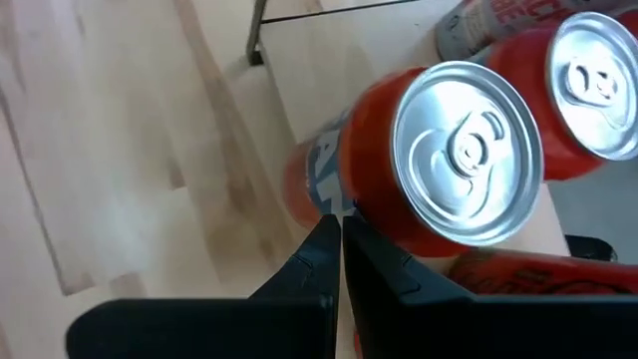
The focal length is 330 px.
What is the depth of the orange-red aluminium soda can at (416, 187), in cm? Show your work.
True span ≈ 5.6 cm
Opposite edges: (389, 76), (433, 255)
Span in the image = √((433 - 389)² + (255 - 76)²) = 184 px
Depth = focal length × true span / span in the image = 330 × 5.6 / 184 = 10.0 cm
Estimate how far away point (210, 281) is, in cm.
22.4
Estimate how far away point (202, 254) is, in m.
0.22
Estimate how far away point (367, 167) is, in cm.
9.5
